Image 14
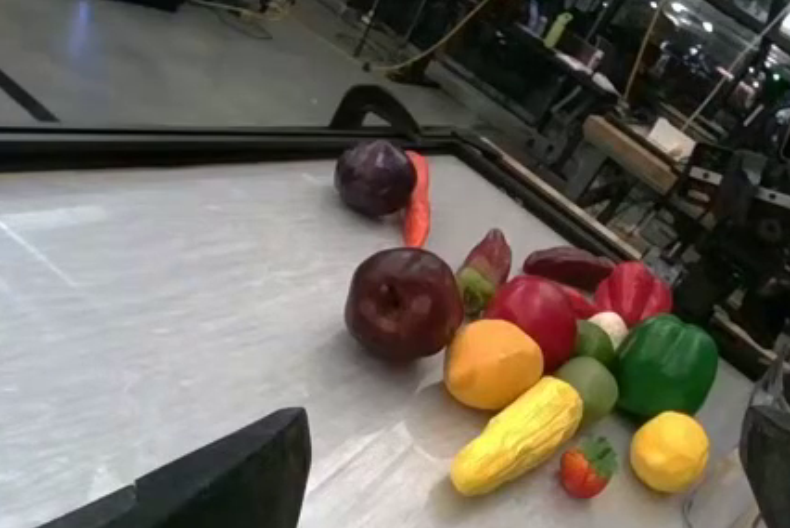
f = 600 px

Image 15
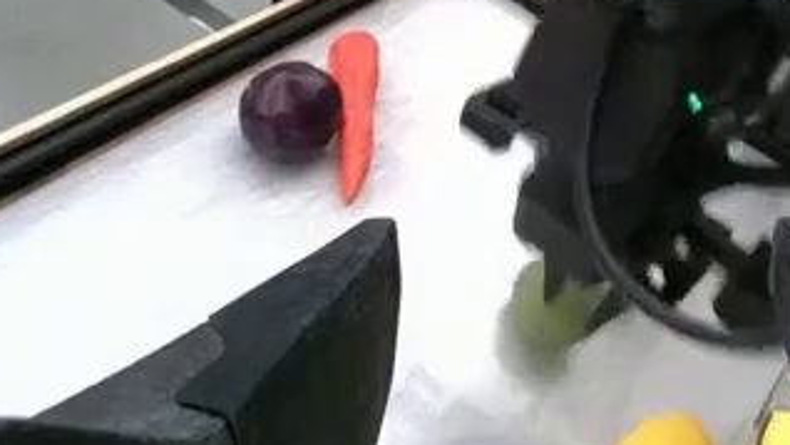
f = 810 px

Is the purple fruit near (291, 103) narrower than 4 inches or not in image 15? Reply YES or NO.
YES
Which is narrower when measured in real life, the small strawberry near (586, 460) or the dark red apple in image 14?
small strawberry
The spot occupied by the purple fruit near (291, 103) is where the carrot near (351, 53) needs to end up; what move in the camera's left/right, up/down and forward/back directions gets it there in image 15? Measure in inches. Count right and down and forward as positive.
[-0.9, +1.5, -3.2]
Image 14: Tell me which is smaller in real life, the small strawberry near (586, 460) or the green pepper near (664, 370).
small strawberry
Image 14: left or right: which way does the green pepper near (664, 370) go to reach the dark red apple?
left
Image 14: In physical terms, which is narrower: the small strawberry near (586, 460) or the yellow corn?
small strawberry
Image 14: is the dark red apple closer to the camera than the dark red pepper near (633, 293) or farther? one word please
closer
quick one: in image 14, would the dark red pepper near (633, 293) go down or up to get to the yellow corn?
down
